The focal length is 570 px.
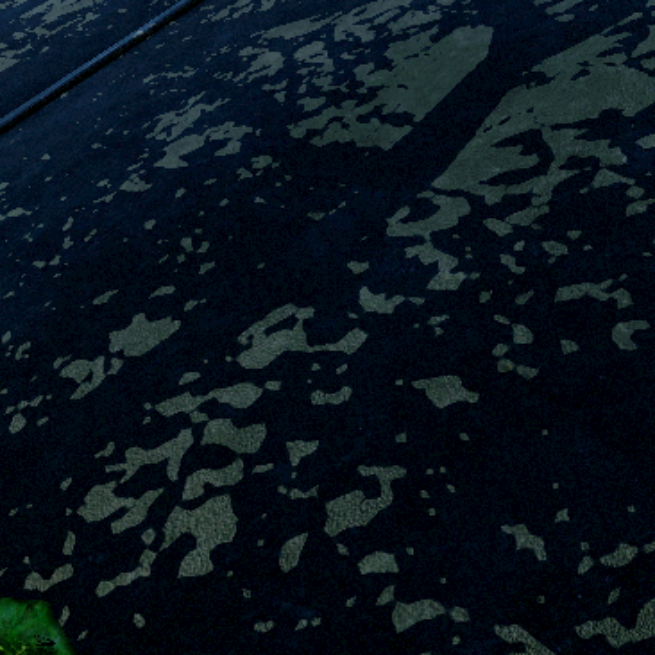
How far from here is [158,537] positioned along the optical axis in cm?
232

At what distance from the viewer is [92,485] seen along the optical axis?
2.62 m

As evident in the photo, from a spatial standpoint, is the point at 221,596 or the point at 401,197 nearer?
the point at 221,596

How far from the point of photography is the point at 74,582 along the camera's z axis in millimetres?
2307

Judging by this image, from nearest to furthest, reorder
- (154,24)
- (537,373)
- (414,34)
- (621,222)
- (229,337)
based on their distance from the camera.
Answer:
(537,373) → (621,222) → (229,337) → (414,34) → (154,24)

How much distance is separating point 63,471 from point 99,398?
1.33 ft

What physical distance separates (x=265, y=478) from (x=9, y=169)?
13.0 ft

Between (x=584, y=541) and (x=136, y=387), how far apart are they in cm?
219

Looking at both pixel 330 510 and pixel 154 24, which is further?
pixel 154 24

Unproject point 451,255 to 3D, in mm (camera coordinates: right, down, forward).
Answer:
(622, -343, 2861)

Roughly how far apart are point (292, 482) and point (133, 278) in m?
1.81

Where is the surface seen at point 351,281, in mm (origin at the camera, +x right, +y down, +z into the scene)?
(132, -215, 2968)

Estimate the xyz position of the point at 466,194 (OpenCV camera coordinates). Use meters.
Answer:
(0.75, -0.69, 3.13)

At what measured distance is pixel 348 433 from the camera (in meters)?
2.35

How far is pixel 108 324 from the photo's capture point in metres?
3.31

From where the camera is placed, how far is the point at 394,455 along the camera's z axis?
7.26 feet

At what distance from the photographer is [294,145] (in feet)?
12.9

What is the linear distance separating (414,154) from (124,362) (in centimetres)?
202

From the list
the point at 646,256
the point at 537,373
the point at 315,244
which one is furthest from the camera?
the point at 315,244

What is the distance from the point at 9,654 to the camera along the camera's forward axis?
2099mm

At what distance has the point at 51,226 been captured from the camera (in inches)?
164

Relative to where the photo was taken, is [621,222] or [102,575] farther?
[621,222]

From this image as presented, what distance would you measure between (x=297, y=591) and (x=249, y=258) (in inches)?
75.5
